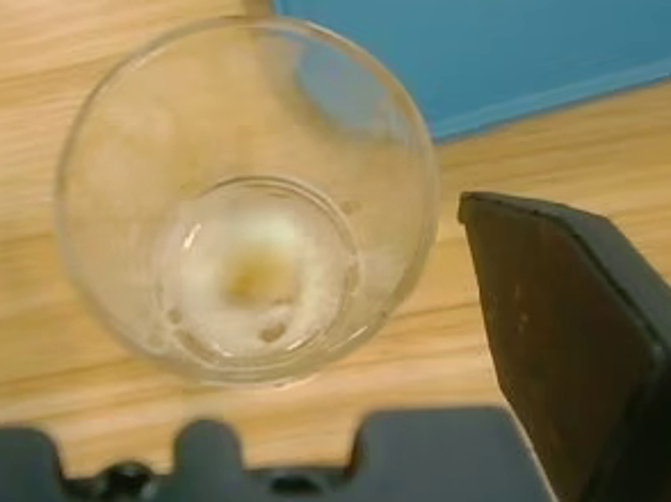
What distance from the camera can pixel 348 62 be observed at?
13.7 centimetres

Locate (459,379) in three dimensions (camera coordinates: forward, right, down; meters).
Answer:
(0.203, 0.035, 0.037)

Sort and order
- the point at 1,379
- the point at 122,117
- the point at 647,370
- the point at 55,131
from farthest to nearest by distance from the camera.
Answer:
the point at 55,131 > the point at 1,379 > the point at 122,117 > the point at 647,370

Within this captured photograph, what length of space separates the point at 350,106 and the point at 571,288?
2.67 inches

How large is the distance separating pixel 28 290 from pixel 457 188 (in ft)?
0.449

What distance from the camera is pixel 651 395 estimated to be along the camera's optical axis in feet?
0.267

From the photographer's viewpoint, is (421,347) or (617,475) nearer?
(617,475)

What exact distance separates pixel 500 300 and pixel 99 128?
8.2 centimetres

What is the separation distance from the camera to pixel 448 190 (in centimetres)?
21.7

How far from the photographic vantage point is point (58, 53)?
0.221 meters

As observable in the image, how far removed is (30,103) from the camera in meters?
0.216

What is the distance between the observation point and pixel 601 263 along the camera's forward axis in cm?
9.2

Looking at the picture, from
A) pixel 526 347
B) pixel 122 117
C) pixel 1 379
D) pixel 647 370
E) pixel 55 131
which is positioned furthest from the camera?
pixel 55 131

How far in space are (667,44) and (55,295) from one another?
0.662 ft

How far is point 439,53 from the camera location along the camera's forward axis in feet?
0.741

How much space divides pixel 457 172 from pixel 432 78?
0.102 feet

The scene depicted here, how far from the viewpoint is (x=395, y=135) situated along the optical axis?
142 millimetres

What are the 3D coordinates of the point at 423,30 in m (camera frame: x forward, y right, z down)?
(0.228, 0.027, -0.070)

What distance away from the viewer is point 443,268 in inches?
8.31

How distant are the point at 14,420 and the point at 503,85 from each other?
0.602 feet

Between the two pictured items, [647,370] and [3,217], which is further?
[3,217]

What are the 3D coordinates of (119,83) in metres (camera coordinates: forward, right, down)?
(0.131, -0.043, -0.034)
